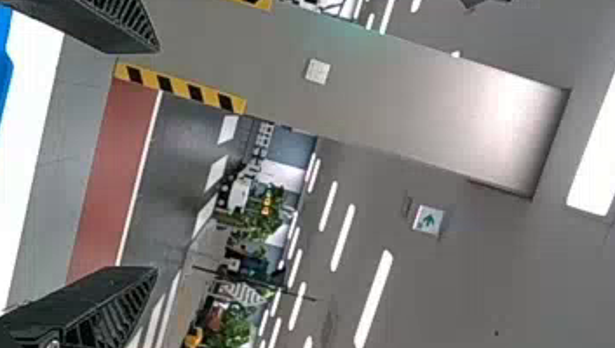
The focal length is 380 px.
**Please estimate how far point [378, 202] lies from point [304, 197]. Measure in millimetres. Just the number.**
2658

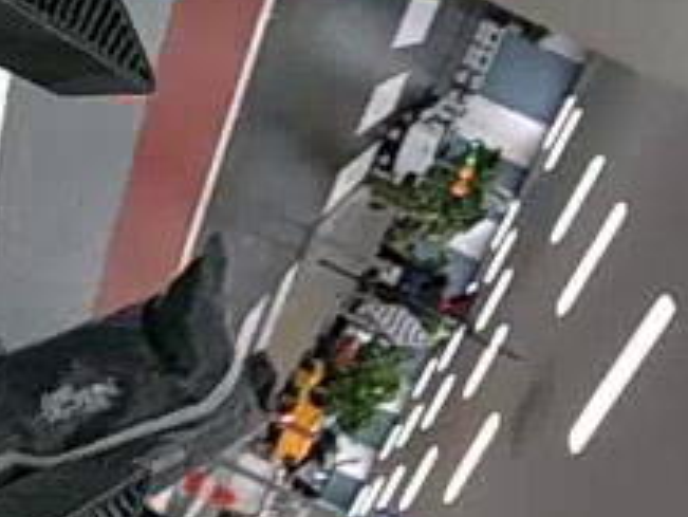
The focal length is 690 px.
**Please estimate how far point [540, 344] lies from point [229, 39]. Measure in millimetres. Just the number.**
4279

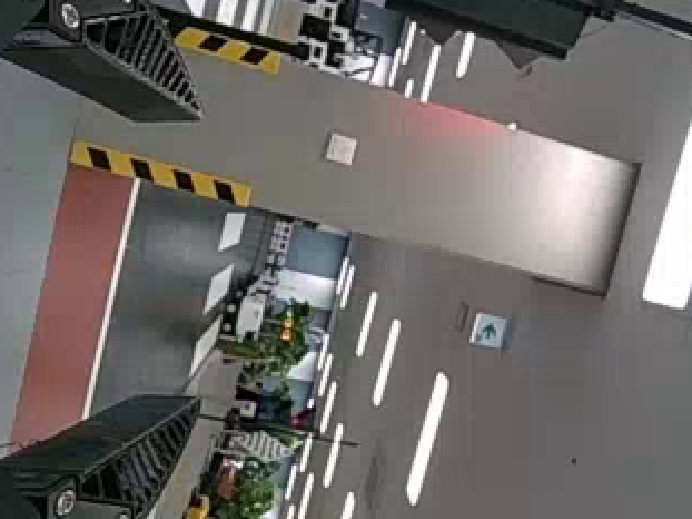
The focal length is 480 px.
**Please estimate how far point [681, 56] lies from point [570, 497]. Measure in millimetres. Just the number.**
2255

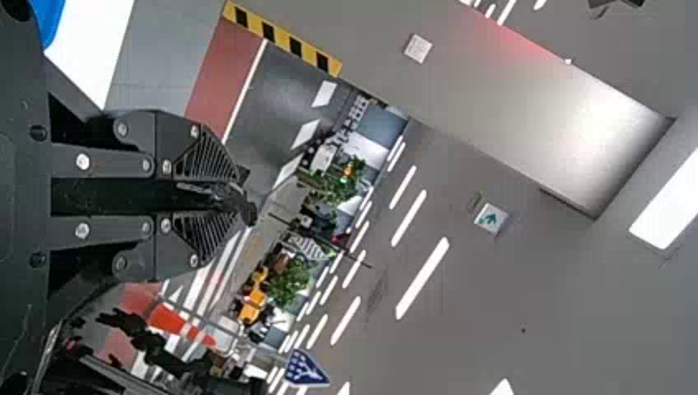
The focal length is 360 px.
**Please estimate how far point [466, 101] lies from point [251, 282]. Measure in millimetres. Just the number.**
6896

